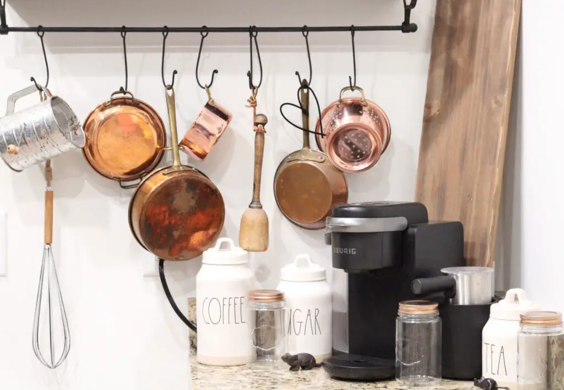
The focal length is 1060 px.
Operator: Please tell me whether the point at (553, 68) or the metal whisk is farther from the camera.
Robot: the metal whisk
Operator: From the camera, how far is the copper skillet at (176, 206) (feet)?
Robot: 6.7 feet
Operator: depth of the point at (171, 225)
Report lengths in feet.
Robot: 6.7 feet
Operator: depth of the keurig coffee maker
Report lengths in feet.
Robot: 6.2 feet
